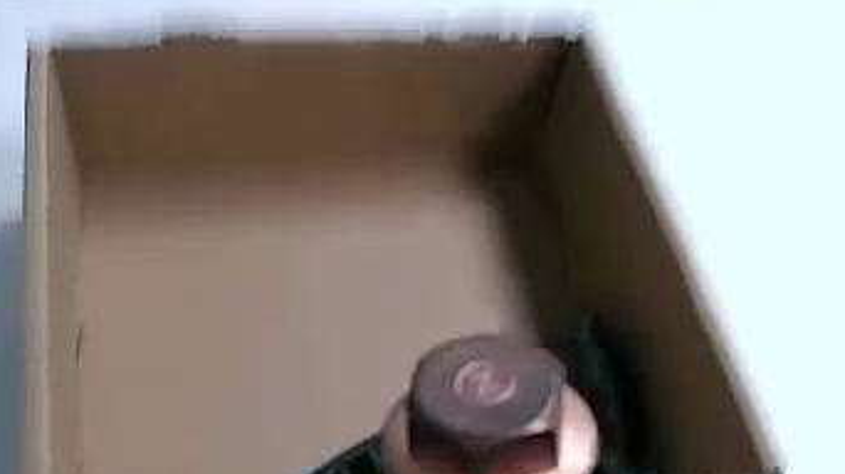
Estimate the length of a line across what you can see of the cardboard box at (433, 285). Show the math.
Physical span: about 14.5 cm
Edges: (29, 371), (674, 234)
Span in the image = sqrt((674 - 29)^2 + (371 - 234)^2) = 659 px
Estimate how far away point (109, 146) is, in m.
0.297
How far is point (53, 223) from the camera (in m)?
0.248
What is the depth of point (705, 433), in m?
0.252
